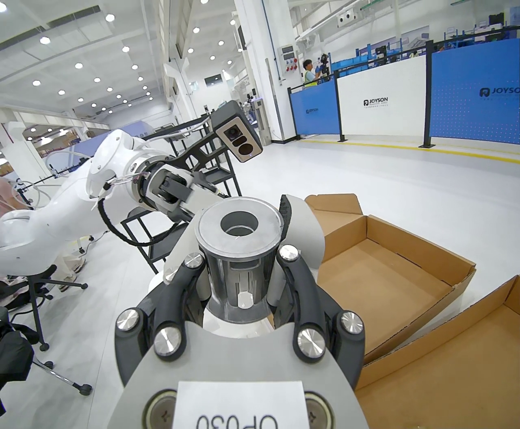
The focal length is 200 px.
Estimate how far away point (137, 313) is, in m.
0.073
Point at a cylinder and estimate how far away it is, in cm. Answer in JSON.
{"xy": [241, 267], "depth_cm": 9.2}
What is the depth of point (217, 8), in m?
3.889
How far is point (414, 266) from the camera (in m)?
0.370
